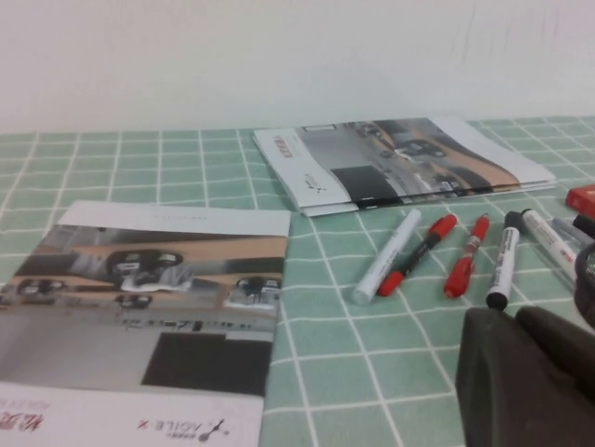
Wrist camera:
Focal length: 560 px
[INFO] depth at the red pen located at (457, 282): 448mm.
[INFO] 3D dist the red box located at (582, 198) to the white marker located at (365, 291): 284mm.
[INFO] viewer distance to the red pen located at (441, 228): 522mm.
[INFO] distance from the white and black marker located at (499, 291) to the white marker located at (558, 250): 97mm.
